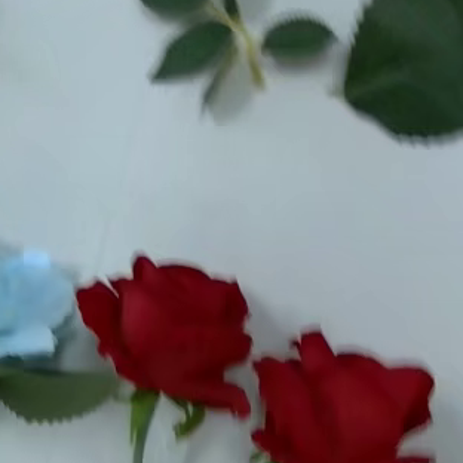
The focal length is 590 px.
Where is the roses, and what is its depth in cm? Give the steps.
Location: (175, 330)
Edges: (79, 306), (250, 351)
Size in the image = sqrt((250 - 79)^2 + (351 - 306)^2) = 177 px
Physical size: about 8.0 cm
Depth = focal length * physical size / size in the image = 590 * 8.0 / 177 = 26.7 cm
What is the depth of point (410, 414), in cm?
23.0
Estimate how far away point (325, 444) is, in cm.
22.6
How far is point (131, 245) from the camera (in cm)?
34.7
